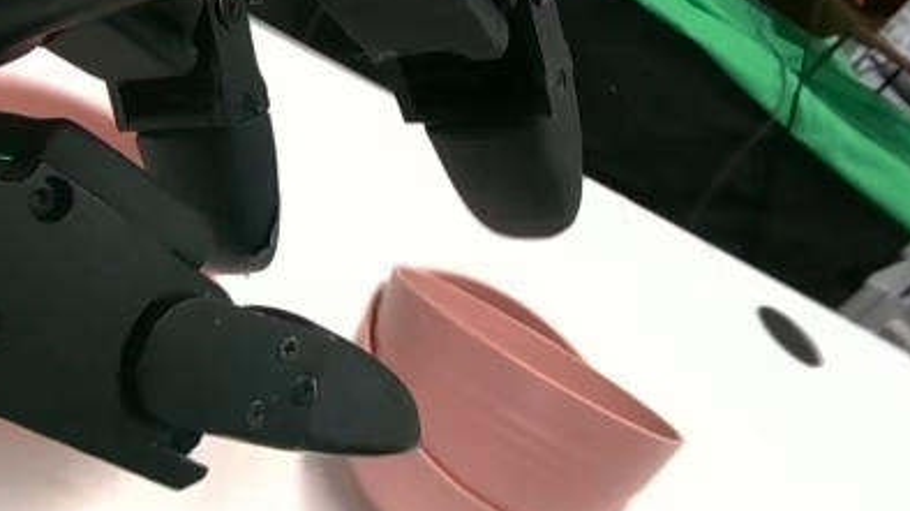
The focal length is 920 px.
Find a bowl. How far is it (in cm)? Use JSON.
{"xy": [525, 426], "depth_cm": 27.6}
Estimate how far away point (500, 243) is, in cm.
53.7
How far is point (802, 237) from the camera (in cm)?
106.6
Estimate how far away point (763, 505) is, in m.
0.479
